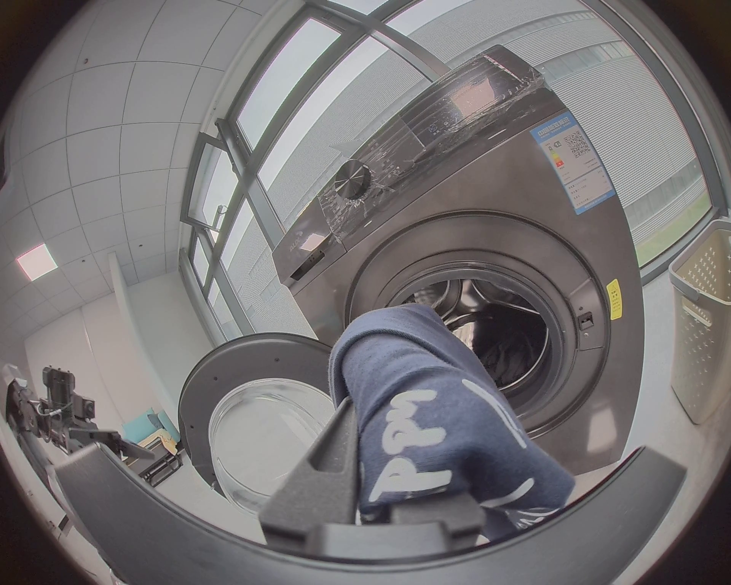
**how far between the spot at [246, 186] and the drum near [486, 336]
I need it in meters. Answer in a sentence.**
A string stretched from the spot at [246, 186] to the drum near [486, 336] would measure 1.927 metres.

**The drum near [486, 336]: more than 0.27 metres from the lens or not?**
Yes

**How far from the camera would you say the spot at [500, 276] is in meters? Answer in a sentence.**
The spot at [500, 276] appears at a camera distance of 0.223 metres.

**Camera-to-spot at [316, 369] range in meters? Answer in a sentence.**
The camera's distance to the spot at [316, 369] comes out to 0.352 metres.

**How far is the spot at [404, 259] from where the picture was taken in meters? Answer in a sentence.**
The camera sees the spot at [404, 259] at a depth of 0.291 metres.

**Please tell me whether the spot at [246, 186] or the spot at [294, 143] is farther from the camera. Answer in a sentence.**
As for the spot at [246, 186] and the spot at [294, 143], the farther away is the spot at [246, 186].

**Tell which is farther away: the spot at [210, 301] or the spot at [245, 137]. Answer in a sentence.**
When the spot at [210, 301] and the spot at [245, 137] are compared by camera distance, the farther is the spot at [210, 301].

